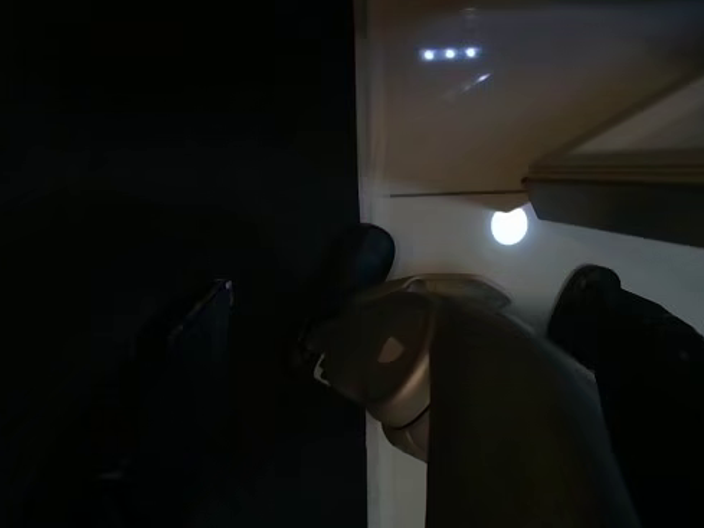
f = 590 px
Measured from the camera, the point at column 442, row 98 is 65 centimeters away.
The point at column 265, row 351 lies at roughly 67 centimeters from the camera.
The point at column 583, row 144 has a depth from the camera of 68 centimeters.
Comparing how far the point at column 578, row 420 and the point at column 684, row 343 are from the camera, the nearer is the point at column 684, row 343.
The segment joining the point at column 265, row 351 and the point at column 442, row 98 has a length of 35 centimeters.
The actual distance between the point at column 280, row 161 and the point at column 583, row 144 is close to 36 centimeters.
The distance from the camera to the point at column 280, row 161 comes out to 65 centimeters.
